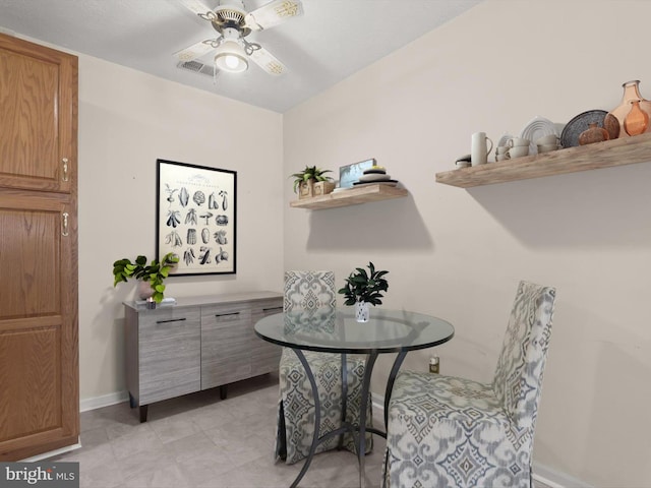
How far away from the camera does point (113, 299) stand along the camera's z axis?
2885 mm

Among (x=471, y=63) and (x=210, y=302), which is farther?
(x=210, y=302)

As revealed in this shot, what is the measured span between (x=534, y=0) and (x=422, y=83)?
779 mm

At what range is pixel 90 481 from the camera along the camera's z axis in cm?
189

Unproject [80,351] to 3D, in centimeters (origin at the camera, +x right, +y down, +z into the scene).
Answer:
(-195, 85, 274)

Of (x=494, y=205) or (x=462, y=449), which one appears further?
(x=494, y=205)

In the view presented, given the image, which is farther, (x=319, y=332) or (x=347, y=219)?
(x=347, y=219)

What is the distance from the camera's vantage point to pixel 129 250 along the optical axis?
2967 mm

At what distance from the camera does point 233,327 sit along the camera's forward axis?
2986 mm

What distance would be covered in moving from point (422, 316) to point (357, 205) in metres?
1.24

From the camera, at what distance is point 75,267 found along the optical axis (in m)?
2.16

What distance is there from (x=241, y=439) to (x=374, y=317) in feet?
4.08

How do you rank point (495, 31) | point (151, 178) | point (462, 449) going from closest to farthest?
point (462, 449) → point (495, 31) → point (151, 178)

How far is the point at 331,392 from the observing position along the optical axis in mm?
2135

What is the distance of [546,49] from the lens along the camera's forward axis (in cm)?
192

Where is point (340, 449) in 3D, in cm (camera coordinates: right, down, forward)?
(9, 132, 220)

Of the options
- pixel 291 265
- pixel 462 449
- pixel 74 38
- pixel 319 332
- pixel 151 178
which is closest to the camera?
pixel 462 449

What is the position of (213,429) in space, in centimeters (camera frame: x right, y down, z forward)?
(-80, 133, 246)

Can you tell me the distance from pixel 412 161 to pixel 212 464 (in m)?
2.42

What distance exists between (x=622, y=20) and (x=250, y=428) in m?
3.21

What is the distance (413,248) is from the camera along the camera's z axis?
2.62 metres

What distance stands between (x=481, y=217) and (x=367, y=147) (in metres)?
1.19

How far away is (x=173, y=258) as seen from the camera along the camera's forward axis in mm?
2918
